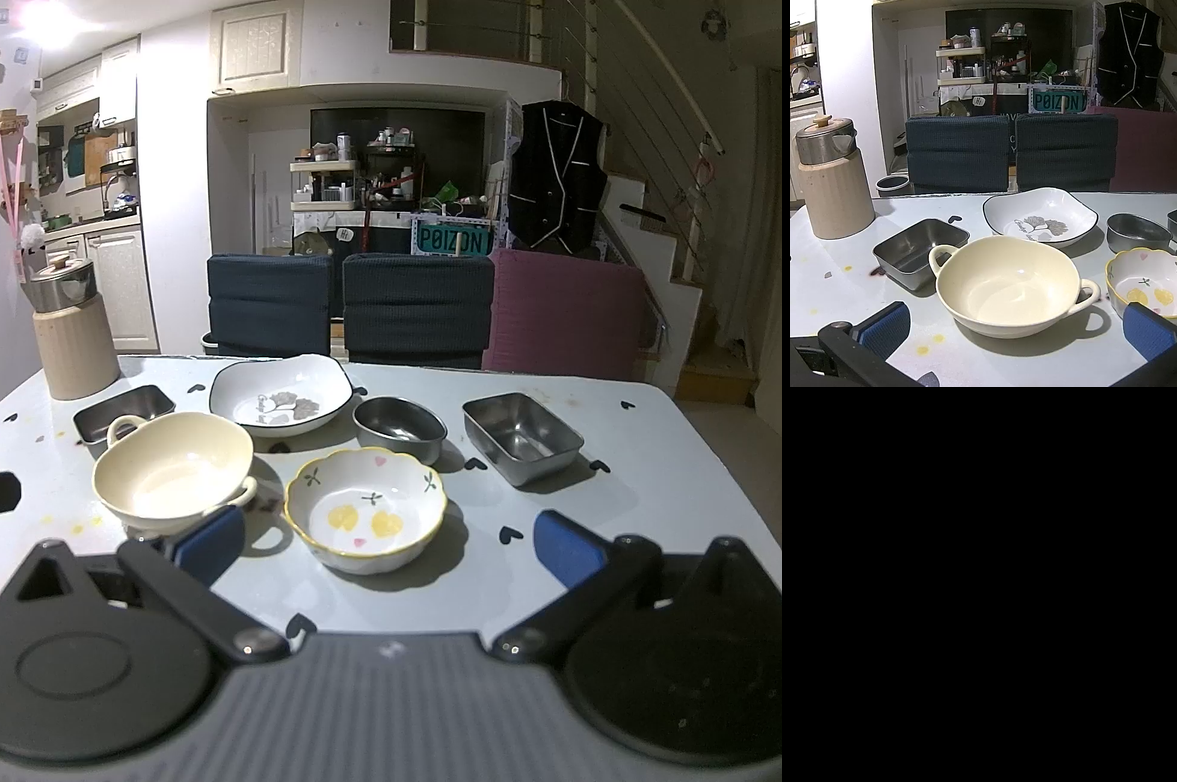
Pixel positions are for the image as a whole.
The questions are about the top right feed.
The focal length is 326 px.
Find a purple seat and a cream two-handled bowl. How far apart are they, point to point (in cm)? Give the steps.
Purple seat: at (1152, 152), depth ≈ 185.2 cm
Cream two-handled bowl: at (1009, 285), depth ≈ 43.9 cm
Difference in the image plane ≈ 102.0 cm
Depth difference = 185.2 − 43.9 = 141.3 cm
Total distance = √(difference in the image plane² + depth difference²) = √(102.0² + 141.3²) = 174.3 cm
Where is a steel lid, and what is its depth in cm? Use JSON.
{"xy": [819, 148], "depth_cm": 48.2}
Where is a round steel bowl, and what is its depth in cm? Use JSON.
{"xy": [1137, 225], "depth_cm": 53.6}
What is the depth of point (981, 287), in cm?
42.9
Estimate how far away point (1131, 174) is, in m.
1.88
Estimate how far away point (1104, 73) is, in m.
1.77
